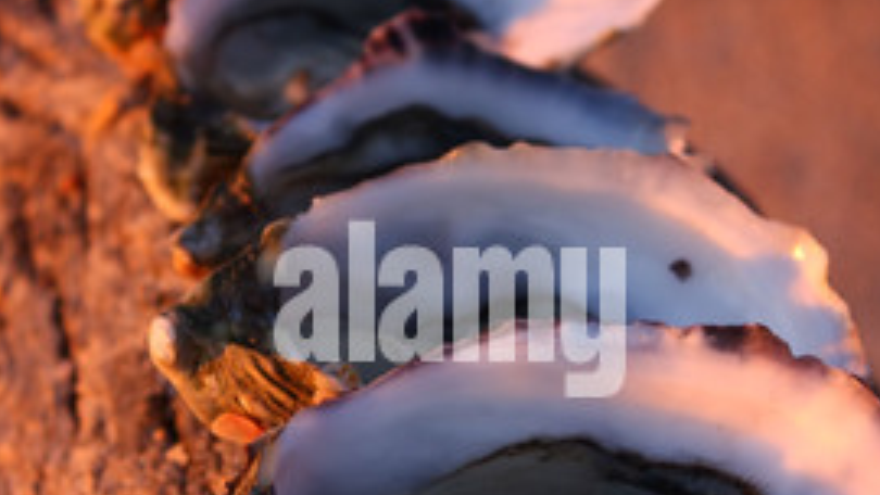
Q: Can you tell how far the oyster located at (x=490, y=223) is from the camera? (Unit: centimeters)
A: 28.2
